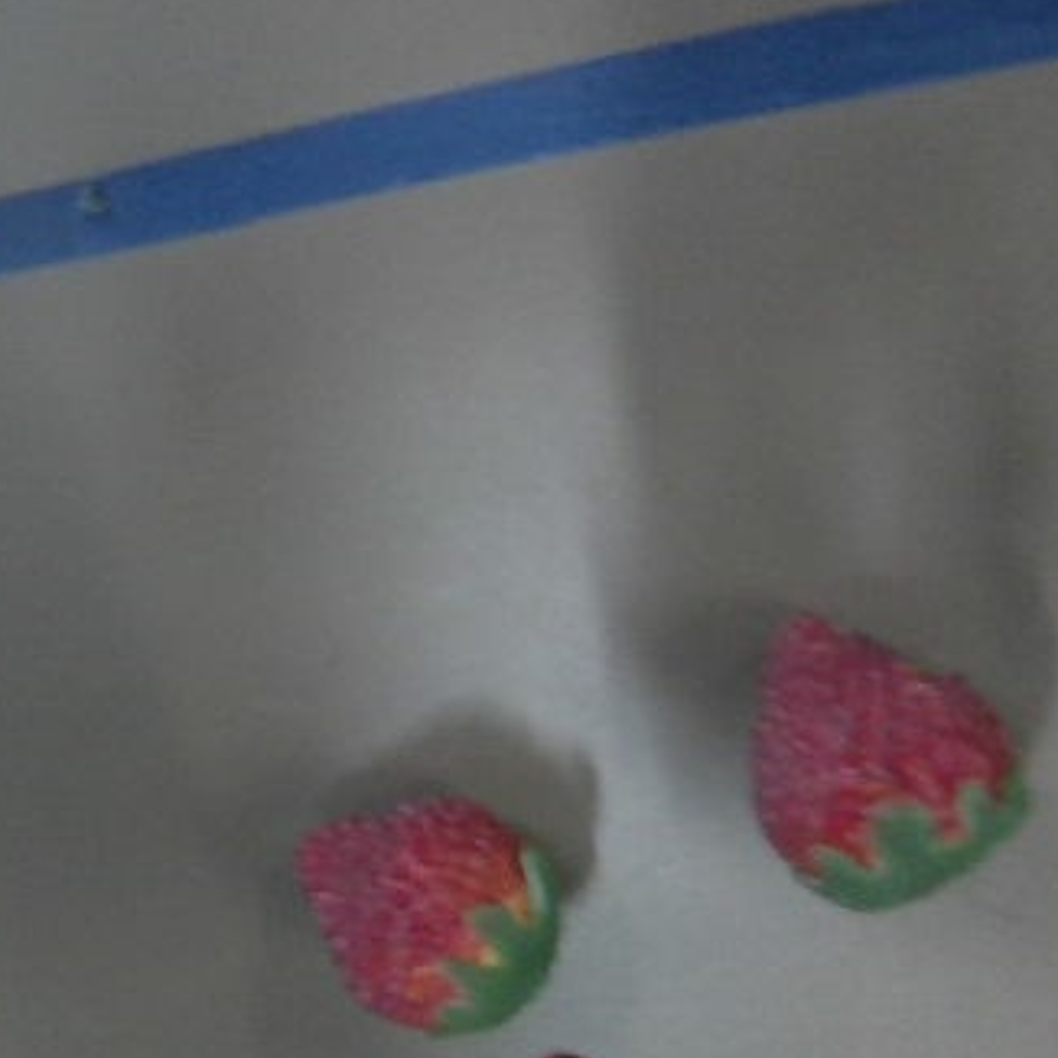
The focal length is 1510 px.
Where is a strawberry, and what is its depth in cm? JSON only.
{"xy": [887, 782], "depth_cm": 16.9}
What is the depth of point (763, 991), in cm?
21.5
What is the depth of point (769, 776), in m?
0.183
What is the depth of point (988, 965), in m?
0.206
